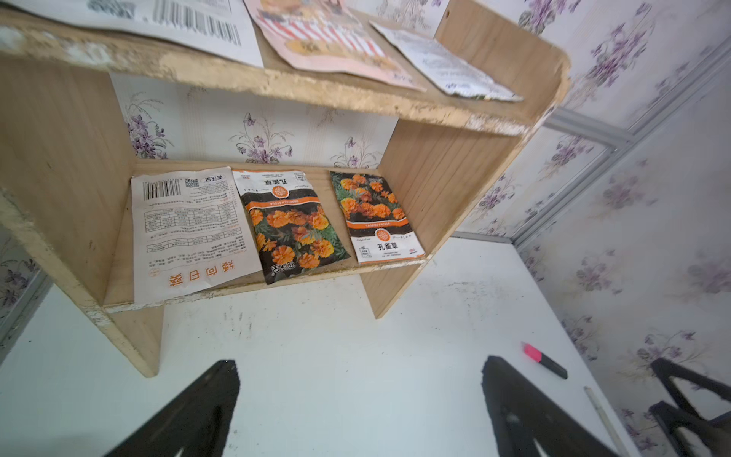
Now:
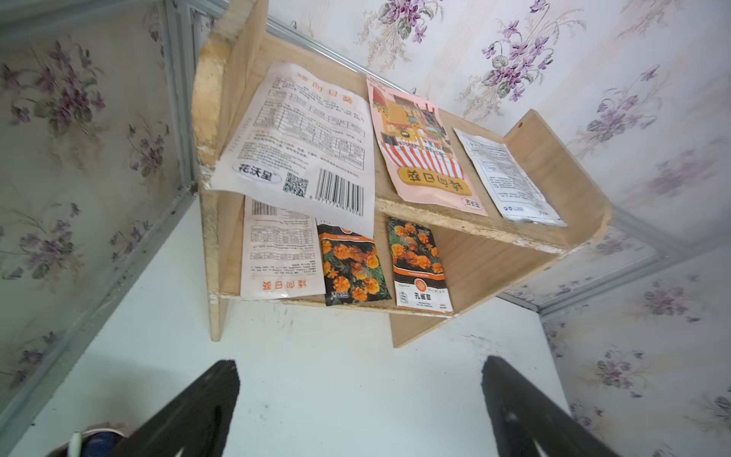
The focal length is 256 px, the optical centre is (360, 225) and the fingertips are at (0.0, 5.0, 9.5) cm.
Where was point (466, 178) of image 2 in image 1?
[391, 58]
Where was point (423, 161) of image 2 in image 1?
[325, 36]
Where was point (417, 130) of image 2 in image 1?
[314, 10]
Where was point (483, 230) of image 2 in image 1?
[424, 110]
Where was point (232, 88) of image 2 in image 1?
out of view
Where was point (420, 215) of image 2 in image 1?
[329, 93]
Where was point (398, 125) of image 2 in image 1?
[287, 7]
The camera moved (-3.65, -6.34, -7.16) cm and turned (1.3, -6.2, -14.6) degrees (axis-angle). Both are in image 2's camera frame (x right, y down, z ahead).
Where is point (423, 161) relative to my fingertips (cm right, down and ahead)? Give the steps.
Same point in image 1: (325, 36)
Lens distortion: small
With the camera's turn undone = (325, 36) rotated by (-1.3, 6.2, 14.6) degrees = (400, 45)
Disparity in y = 45 − 161 = -116 px
Pixels from centre = 45 − 225 = -180 px
Depth = (focal length × move down − pixels from centre × move ahead) ÷ disparity = (256 × (-6.34) − (-180) × (-7.16)) ÷ (-116) = (-1623.04 − 1288.8) ÷ (-116) = -2911.84 ÷ (-116) = 25.1 cm
Right of the camera ≈ 6.1 cm
Down from the camera ≈ -5.8 cm
From the fingertips = (right, down, depth) − fingertips = (6.1, -5.8, 25.1) − (0.0, 5.0, 9.5) = (6.1, -10.8, 15.6) cm
Between the fingers? no
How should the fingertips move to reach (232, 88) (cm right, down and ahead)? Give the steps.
Same point in image 1: out of view, so can't triangulate
Depth by eye ≈ 17.0 cm
Right of the camera ≈ -8.5 cm
Down from the camera ≈ -8.5 cm
From the fingertips = (right, down, depth) − fingertips = (-8.5, -8.5, 17.0) − (0.0, 5.0, 9.5) = (-8.5, -13.5, 7.5) cm
Between the fingers? no
